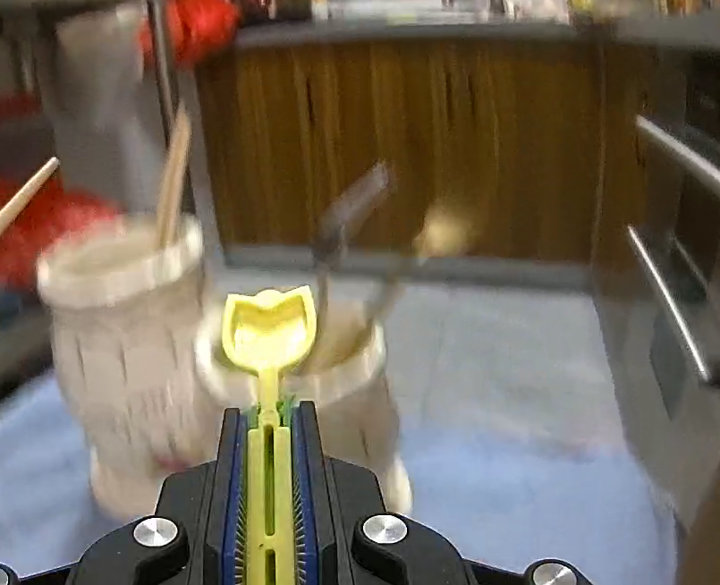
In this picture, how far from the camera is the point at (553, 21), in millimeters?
1232
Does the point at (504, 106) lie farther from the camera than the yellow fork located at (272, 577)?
yes
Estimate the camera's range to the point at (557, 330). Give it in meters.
1.41
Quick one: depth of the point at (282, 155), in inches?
63
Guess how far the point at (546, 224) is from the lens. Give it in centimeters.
150
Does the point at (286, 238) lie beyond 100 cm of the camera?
yes
